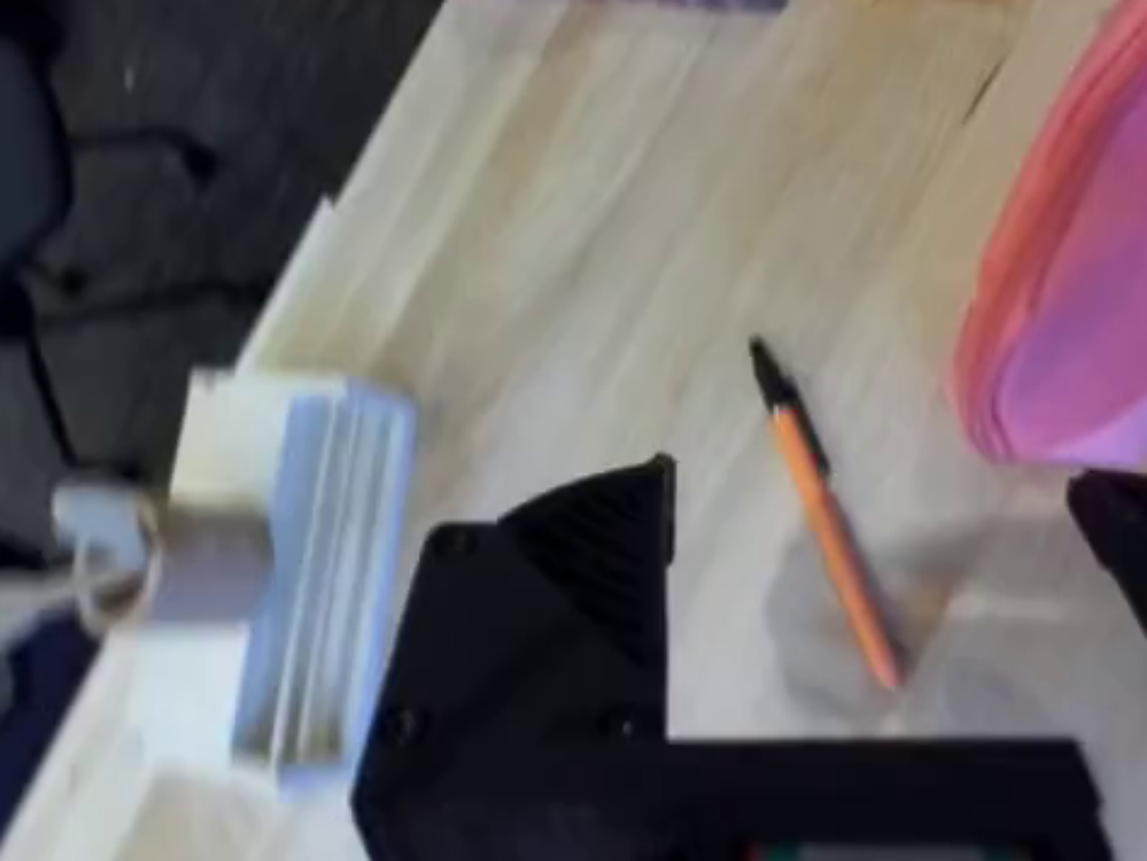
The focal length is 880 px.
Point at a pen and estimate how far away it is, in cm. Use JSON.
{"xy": [796, 440], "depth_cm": 36.6}
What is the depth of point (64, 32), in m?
2.343
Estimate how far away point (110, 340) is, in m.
2.039
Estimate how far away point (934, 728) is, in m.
0.331
